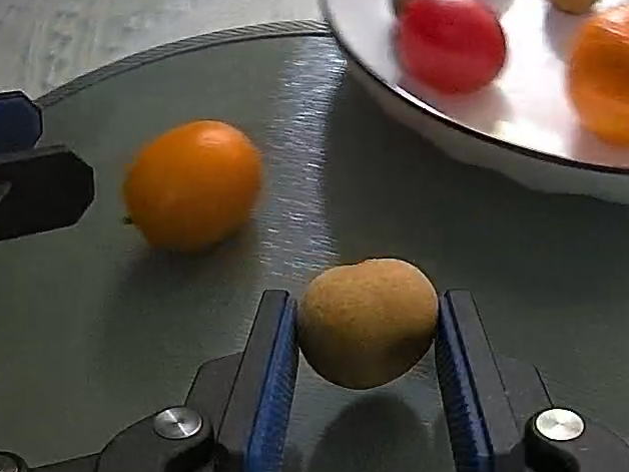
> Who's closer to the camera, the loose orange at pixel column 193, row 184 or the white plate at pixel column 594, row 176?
The white plate
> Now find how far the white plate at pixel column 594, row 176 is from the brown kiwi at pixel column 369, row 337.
0.057 meters
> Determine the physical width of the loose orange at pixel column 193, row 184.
0.039 meters
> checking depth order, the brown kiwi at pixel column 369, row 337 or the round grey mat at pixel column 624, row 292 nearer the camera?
The brown kiwi
